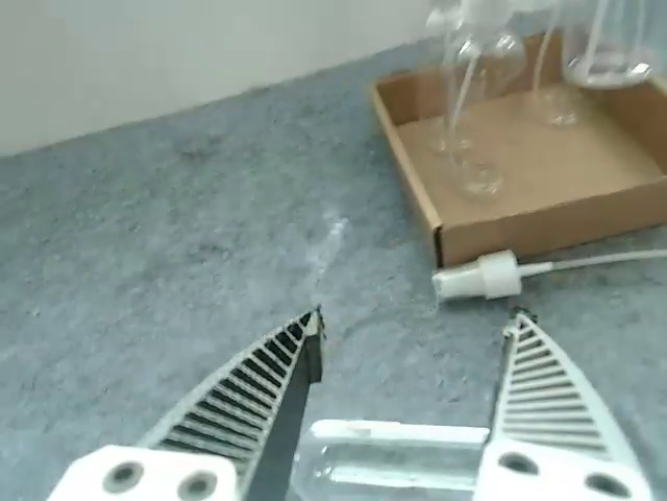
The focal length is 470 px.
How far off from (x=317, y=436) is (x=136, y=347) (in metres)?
0.12

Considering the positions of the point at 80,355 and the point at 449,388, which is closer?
the point at 449,388

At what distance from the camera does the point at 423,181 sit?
30.7 centimetres

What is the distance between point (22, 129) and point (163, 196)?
191 mm

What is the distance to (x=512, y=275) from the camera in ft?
0.75

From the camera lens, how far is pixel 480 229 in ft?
0.75

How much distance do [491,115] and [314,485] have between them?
10.53 inches

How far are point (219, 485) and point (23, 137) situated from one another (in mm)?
480

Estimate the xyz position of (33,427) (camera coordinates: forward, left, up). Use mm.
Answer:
(250, 158, -95)

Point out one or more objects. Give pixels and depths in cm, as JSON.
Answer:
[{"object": "bare bottle", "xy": [396, 455], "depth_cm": 20.3}]

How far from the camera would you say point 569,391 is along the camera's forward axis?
0.09 meters

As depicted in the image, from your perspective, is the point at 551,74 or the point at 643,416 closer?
the point at 643,416

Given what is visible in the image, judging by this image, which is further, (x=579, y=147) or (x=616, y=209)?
(x=579, y=147)

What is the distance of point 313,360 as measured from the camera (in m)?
0.12

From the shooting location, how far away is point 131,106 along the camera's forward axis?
436mm

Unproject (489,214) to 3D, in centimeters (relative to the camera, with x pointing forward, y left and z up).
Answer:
(27.7, -9.2, 2.0)

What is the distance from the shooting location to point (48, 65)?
1.307 ft

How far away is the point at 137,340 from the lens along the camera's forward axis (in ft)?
0.90
